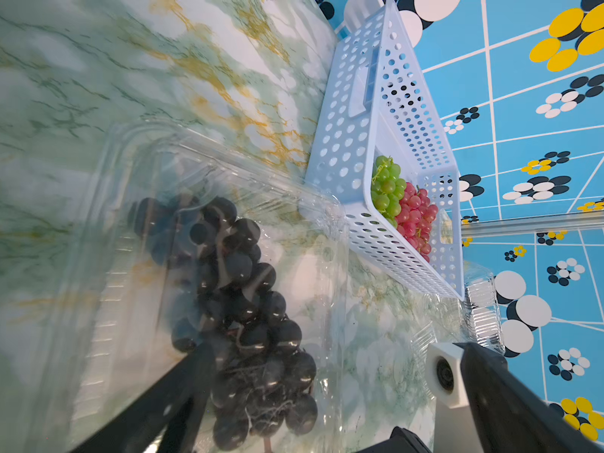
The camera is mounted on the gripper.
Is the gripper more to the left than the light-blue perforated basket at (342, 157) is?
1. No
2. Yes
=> 2
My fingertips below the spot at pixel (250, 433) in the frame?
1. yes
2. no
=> 2
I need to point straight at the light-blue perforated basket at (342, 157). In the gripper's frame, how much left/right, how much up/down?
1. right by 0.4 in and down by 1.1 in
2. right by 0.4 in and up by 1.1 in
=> 2
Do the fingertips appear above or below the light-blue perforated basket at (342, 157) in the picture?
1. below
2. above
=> 1
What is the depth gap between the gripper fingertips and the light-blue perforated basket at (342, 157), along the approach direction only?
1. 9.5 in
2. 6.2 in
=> 2
